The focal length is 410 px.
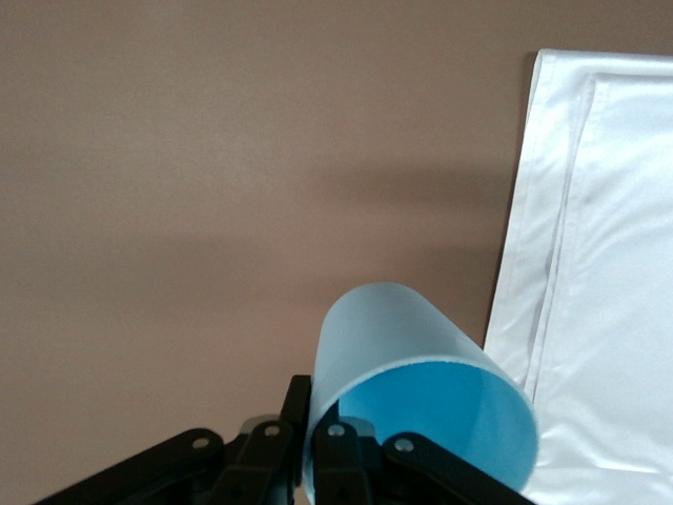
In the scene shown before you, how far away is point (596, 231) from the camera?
13.49 inches

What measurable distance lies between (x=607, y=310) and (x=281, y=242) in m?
0.293

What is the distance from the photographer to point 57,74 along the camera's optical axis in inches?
12.71

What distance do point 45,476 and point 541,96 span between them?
1.882ft

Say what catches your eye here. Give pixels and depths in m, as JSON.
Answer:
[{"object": "blue cup", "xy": [399, 362], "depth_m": 0.128}]

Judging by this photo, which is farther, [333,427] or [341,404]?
[341,404]

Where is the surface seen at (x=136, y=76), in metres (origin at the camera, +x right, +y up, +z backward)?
(-0.163, 0.144, -0.323)

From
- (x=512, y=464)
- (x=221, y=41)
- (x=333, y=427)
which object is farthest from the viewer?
(x=221, y=41)

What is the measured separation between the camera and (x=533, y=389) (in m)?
0.373

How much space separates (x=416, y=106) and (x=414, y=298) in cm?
19.1

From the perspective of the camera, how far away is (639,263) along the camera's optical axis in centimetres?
34.9

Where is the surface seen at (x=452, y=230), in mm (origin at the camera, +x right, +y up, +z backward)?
(96, 22, -346)

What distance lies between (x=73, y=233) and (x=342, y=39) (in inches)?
10.96

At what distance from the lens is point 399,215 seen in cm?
34.4

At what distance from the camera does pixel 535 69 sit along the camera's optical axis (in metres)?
0.317

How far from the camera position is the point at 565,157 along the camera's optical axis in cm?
33.0

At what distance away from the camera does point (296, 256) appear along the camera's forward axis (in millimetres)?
352

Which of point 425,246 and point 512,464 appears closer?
point 512,464
